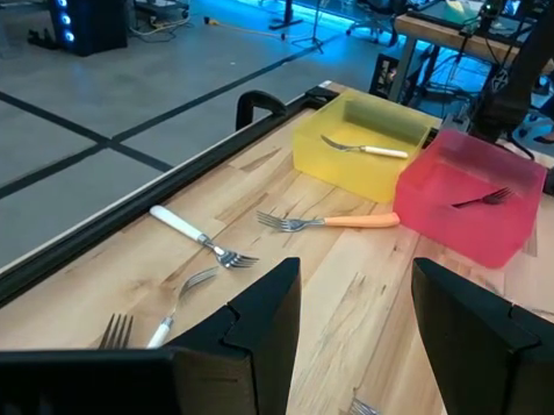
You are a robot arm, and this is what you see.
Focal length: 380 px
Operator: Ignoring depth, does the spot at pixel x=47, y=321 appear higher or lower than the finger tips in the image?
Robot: Lower.
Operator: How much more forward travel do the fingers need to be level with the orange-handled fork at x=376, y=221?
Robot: Around 39.2 cm.
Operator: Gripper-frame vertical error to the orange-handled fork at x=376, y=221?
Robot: 14.0 cm down.
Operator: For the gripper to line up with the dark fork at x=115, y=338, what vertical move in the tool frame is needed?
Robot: 17.3 cm down.
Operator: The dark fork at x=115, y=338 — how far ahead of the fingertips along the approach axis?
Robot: Around 18.3 cm.
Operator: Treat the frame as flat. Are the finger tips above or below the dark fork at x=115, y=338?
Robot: Above.
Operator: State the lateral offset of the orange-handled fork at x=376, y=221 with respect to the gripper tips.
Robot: 6.5 cm to the right.
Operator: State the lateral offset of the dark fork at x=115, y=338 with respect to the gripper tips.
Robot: 20.0 cm to the left.
